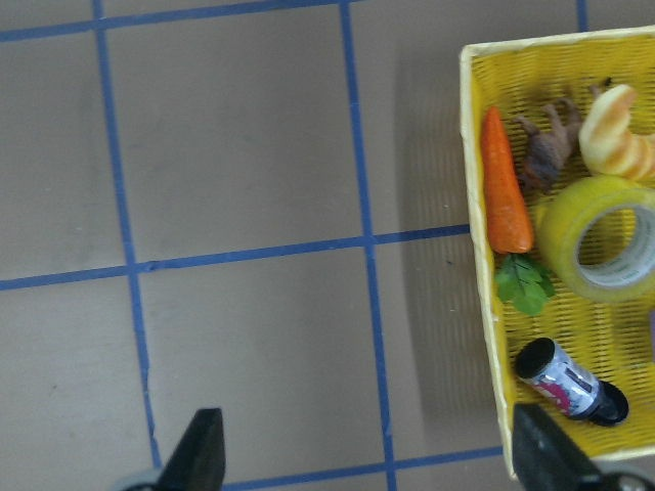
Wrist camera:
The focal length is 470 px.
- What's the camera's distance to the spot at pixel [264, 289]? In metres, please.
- Roughly 0.478 m.
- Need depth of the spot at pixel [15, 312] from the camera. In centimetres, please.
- Roughly 47.1 cm.
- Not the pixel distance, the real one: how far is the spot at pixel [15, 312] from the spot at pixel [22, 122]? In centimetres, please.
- Roughly 18.8 cm.
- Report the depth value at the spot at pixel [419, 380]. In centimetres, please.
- Roughly 49.1 cm.
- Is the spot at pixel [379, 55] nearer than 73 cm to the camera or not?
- Yes.
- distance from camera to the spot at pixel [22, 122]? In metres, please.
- Roughly 0.456 m.
